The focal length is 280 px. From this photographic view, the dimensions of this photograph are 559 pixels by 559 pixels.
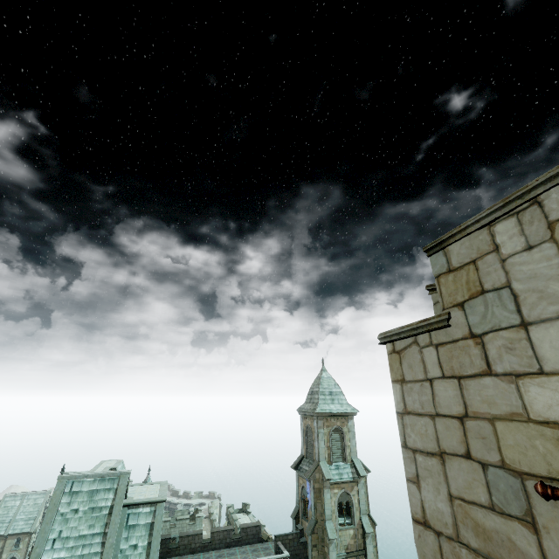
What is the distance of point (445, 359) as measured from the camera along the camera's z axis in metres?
2.91

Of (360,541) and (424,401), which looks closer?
(424,401)

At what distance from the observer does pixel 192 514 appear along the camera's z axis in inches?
1828

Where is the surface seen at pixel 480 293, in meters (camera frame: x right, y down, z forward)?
(1.91, 0.14, 2.65)

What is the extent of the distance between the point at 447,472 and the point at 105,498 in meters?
31.8

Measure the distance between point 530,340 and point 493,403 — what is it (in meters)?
0.63

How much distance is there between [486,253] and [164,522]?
5777 cm

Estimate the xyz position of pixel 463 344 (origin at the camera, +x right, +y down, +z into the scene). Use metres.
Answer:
(1.81, 0.64, 2.75)

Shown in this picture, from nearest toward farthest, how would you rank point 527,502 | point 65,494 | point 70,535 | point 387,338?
point 527,502 → point 387,338 → point 70,535 → point 65,494

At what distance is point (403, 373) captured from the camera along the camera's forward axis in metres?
3.44

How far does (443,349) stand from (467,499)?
4.30 feet

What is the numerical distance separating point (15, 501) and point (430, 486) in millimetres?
96988

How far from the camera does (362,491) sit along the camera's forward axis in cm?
3011

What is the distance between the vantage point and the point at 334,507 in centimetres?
2873

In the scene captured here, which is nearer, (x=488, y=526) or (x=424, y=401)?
(x=488, y=526)

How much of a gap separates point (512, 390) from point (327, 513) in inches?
1361

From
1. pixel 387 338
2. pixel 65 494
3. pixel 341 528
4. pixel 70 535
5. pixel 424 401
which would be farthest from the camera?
pixel 341 528

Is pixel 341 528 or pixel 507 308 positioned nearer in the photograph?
pixel 507 308

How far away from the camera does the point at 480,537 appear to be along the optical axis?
238 centimetres

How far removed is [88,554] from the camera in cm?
2138

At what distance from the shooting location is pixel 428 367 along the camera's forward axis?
3.10 m

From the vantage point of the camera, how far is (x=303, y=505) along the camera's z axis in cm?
3145

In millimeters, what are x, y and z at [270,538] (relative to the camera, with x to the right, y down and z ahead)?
(-1020, 28810, 31094)
